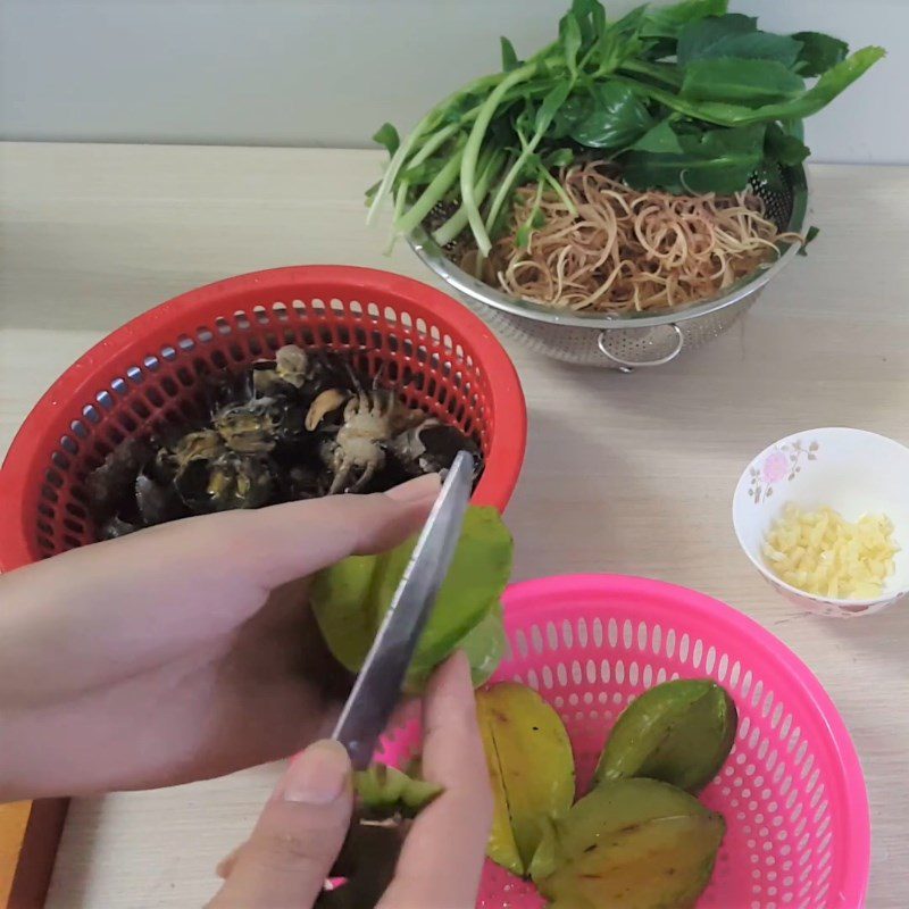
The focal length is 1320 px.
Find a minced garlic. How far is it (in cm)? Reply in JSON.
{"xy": [832, 552], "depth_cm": 63.3}
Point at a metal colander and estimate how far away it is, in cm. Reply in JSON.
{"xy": [628, 331], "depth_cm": 66.3}
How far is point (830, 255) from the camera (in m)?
0.769
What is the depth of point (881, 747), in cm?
59.8
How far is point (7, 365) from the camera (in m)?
0.754
